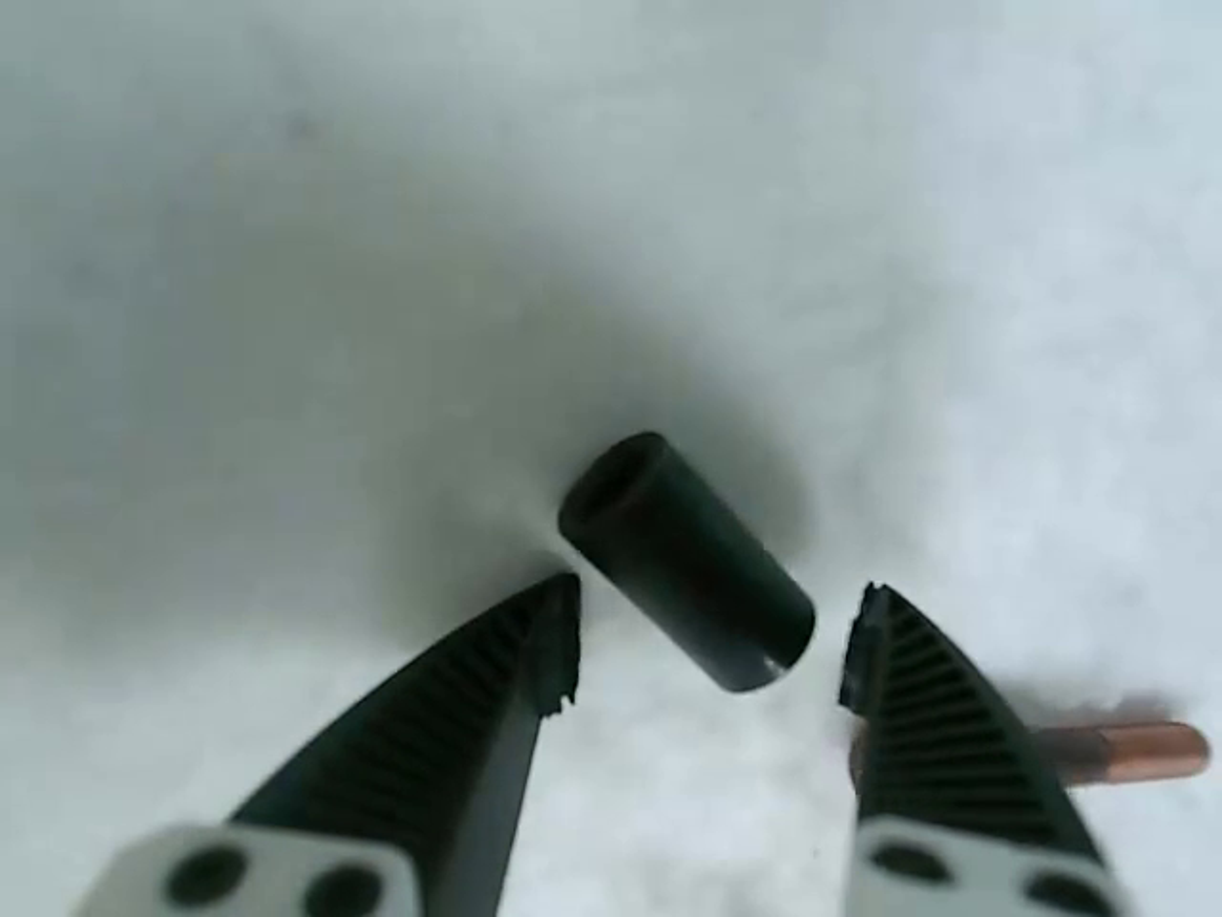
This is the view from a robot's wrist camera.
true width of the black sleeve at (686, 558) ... 20 mm.
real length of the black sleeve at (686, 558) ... 43 mm.
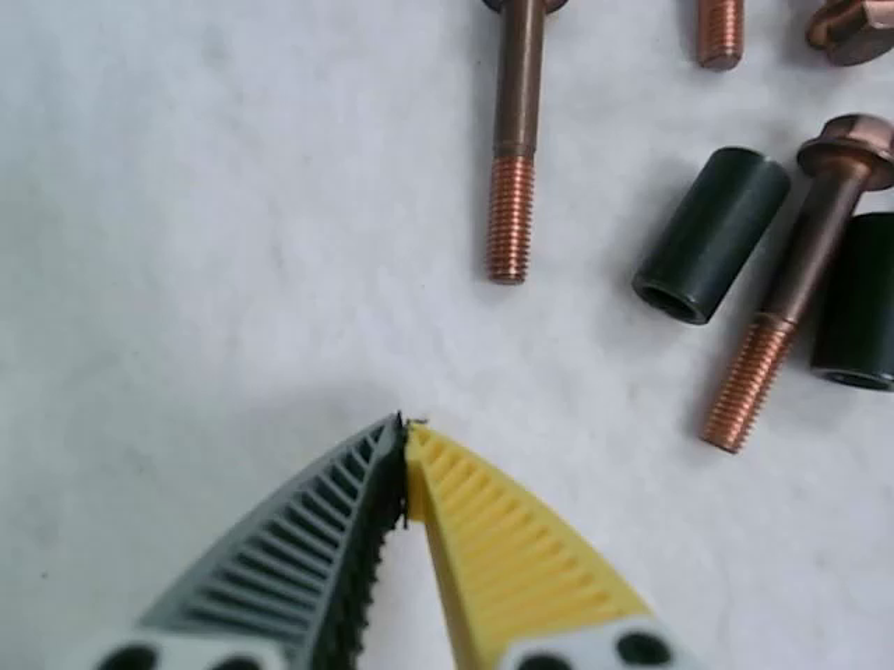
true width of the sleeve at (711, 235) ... 18 mm.
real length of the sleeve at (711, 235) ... 37 mm.
